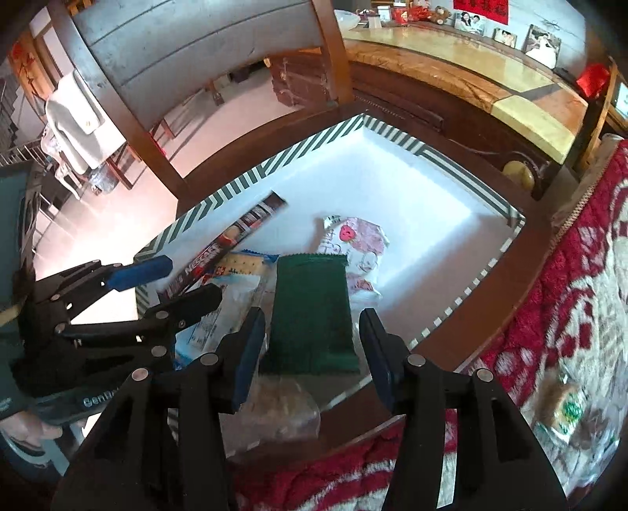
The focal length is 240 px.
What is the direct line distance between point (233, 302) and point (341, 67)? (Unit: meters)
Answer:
around 0.36 m
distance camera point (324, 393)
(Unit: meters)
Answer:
around 0.12 m
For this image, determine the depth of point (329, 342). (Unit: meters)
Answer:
around 0.12 m
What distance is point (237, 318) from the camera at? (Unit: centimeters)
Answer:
around 15 cm
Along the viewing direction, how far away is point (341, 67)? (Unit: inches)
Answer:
around 11 in
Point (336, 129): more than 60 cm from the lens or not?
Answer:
no
